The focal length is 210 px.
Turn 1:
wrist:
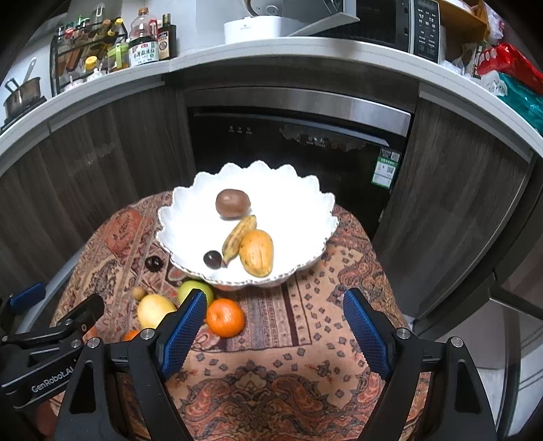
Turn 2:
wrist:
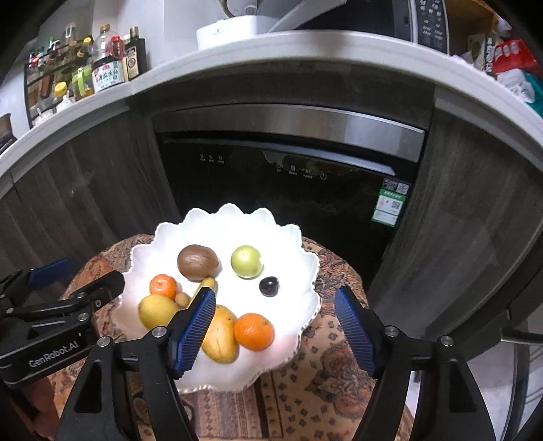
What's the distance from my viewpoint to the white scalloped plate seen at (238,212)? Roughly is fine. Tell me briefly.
343 mm, roughly.

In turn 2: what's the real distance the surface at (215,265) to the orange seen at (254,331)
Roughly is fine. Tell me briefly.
Around 125 mm, point to point.

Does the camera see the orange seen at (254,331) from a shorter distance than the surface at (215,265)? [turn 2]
yes

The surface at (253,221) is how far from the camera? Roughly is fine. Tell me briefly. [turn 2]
Looks like 334 mm.

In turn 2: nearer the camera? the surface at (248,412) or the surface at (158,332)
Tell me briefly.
The surface at (158,332), it seems.

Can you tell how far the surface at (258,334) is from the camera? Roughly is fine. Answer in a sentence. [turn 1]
The camera is 241 mm from the surface at (258,334).

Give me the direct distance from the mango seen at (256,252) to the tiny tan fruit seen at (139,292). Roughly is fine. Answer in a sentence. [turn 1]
It comes to 190 mm.

